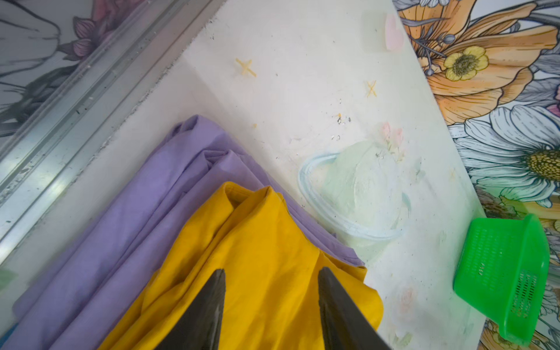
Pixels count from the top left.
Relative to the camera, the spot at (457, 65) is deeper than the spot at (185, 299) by 22.4cm.
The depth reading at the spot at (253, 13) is 19.7cm.
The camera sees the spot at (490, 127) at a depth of 40.2cm.
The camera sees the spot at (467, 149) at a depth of 47.4cm.
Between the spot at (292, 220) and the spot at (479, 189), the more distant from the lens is the spot at (479, 189).
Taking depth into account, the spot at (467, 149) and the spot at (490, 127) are 8.4cm apart.
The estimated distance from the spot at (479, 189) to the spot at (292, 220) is 68.4cm.
